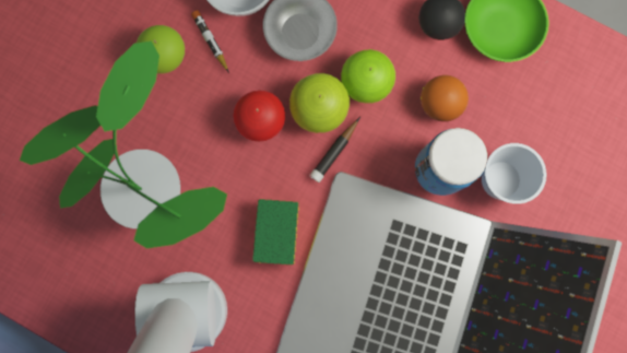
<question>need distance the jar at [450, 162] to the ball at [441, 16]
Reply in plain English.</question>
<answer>Somewhere around 22.4 centimeters.</answer>
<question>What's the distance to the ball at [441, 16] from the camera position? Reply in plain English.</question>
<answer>I'd estimate 105.6 centimeters.</answer>
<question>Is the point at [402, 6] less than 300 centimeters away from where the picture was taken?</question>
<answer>yes</answer>
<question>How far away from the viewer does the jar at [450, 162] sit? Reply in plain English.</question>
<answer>I'd say 96.7 centimeters.</answer>
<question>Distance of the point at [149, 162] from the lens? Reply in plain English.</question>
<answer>99.7 centimeters, roughly.</answer>
